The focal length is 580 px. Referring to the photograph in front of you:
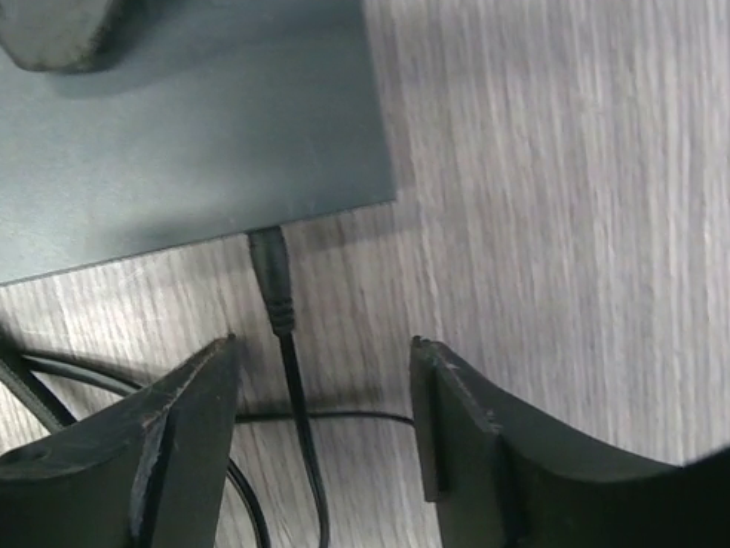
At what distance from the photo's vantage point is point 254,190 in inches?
4.60

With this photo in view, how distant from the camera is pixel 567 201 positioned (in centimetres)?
15.5

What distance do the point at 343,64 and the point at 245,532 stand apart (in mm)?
126

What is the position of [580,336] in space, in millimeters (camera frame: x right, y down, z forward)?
(59, 17, 162)

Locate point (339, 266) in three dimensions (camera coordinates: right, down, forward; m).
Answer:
(-0.007, -0.002, 0.149)

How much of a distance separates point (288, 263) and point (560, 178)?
0.074 meters

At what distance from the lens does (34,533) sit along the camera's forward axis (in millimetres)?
52

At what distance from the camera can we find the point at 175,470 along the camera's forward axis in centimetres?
9.7

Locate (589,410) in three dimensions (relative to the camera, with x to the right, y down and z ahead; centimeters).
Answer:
(6.4, 3.9, 16.7)

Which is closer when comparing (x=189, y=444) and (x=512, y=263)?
(x=189, y=444)

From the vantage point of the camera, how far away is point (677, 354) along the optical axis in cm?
16.7

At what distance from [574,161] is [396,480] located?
0.099 metres

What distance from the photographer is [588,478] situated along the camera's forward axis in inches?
2.33

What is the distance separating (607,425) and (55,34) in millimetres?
165

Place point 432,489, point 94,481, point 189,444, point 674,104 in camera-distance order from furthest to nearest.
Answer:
point 674,104 > point 432,489 > point 189,444 > point 94,481

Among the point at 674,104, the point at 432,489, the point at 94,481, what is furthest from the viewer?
the point at 674,104

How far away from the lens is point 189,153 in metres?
0.114

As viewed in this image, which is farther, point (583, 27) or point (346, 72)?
point (583, 27)

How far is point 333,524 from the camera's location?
0.535 feet

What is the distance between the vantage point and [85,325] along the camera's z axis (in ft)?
0.470

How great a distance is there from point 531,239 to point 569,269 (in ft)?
0.045

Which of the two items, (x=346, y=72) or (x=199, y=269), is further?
(x=199, y=269)

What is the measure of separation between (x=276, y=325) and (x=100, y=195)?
4.8 cm
